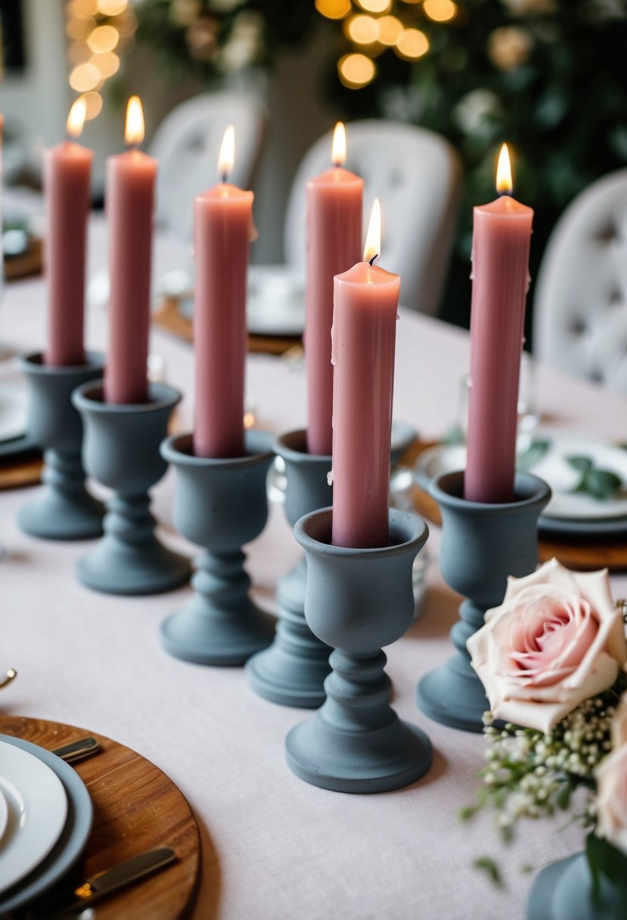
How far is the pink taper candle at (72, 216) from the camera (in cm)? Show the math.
Edge pixels: (73, 101), (73, 365)
Physical size ≈ 24.0 cm
Apparent size = 365 − 101 = 264 px
Focal length ≈ 1090 px
Distance from the camera = focal length × physical size ÷ apparent size = 1090 × 24.0 ÷ 264 = 99.1 cm
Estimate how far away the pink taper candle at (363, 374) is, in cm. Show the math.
Edge pixels: (373, 202), (356, 549)
Physical size ≈ 19.3 cm
Apparent size = √((373 − 356)² + (549 − 202)²) = 347 px
Distance from the camera = focal length × physical size ÷ apparent size = 1090 × 19.3 ÷ 347 = 60.6 cm
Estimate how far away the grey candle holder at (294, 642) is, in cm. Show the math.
Edge pixels: (306, 431), (271, 702)
Physical size ≈ 19.4 cm
Apparent size = √((306 − 271)² + (702 − 431)²) = 273 px
Distance from the camera = focal length × physical size ÷ apparent size = 1090 × 19.4 ÷ 273 = 77.5 cm
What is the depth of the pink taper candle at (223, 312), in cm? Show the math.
Edge pixels: (227, 128), (227, 458)
Physical size ≈ 23.5 cm
Apparent size = 458 − 128 = 330 px
Distance from the camera = focal length × physical size ÷ apparent size = 1090 × 23.5 ÷ 330 = 77.6 cm
